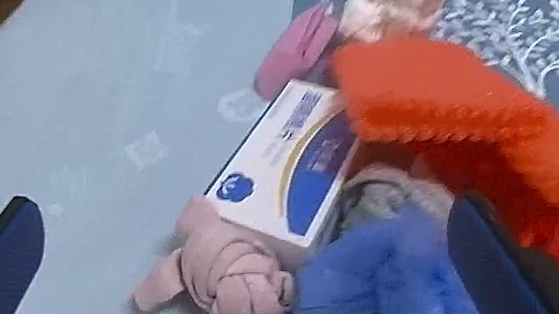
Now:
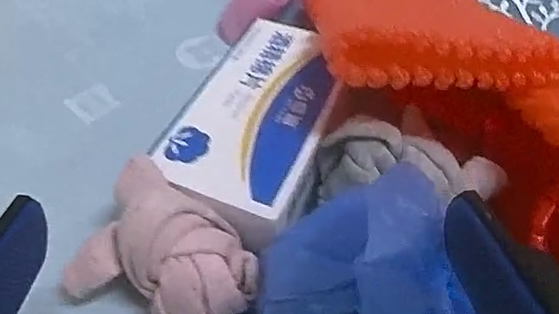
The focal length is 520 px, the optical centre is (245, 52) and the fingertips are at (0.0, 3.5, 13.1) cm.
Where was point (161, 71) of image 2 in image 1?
[206, 122]
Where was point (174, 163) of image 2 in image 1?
[225, 202]
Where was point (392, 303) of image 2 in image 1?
[405, 310]
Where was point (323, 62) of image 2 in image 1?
[345, 120]
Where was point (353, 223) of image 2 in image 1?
[369, 248]
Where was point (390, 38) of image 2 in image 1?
[399, 104]
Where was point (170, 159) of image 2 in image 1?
[222, 198]
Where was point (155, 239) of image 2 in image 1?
[213, 263]
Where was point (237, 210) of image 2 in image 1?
[277, 240]
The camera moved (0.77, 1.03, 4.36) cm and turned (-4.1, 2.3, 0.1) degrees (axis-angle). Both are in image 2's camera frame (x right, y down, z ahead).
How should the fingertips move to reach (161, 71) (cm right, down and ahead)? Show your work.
Match in image 1: (206, 122)
Lens distortion: small
Corrected for the turn = (206, 122) rotated by (4.1, -2.3, -0.1) degrees = (185, 85)
Parallax in x = 185 − 161 = 24 px
Pixels from centre = 185 − 245 = -60 px
Depth = (focal length × move right − pixels from centre × move ahead) ÷ parallax = (520 × 0.77 − (-60) × 4.36) ÷ 24 = (400.4 − (-261.6)) ÷ 24 = 662 ÷ 24 = 27.6 cm
Right of the camera = (x − centre x) × depth ÷ focal length = (161 − 245) × 27.6 ÷ 520 = -4.5 cm
Down from the camera = (y − centre y) × depth ÷ focal length = (71 − 52) × 27.6 ÷ 520 = 1.0 cm
From the fingertips = (right, down, depth) − fingertips = (-4.5, 1.0, 27.6) − (0.0, 3.5, 13.1) = (-4.5, -2.5, 14.5) cm
Between the fingers? no
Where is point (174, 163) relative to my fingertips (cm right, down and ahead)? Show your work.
Match in image 1: (225, 202)
Lens distortion: small
Corrected for the turn = (225, 202) rotated by (4.1, -2.3, -0.1) degrees = (205, 163)
Parallax in x = 205 − 174 = 31 px
Pixels from centre = 205 − 245 = -40 px
Depth = (focal length × move right − pixels from centre × move ahead) ÷ parallax = (520 × 0.77 − (-40) × 4.36) ÷ 31 = (400.4 − (-174.4)) ÷ 31 = 574.8 ÷ 31 = 18.5 cm
Right of the camera = (x − centre x) × depth ÷ focal length = (174 − 245) × 18.5 ÷ 520 = -2.5 cm
Down from the camera = (y − centre y) × depth ÷ focal length = (163 − 52) × 18.5 ÷ 520 = 3.9 cm
From the fingertips = (right, down, depth) − fingertips = (-2.5, 3.9, 18.5) − (0.0, 3.5, 13.1) = (-2.5, 0.4, 5.4) cm
Between the fingers? no
